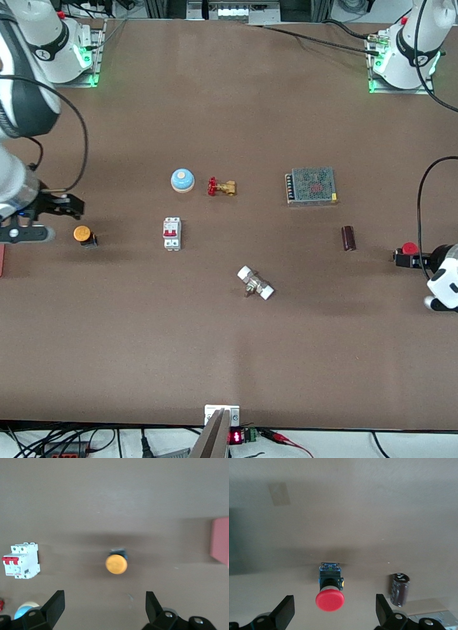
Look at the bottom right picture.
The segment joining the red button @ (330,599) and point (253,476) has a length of 19 cm.
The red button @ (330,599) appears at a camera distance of 19 cm.
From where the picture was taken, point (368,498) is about 21 cm away.
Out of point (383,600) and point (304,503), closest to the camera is point (383,600).
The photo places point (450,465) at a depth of 20 cm.
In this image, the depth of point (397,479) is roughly 20 cm.
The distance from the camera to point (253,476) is 18 cm.
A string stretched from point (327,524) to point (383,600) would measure 14 cm.
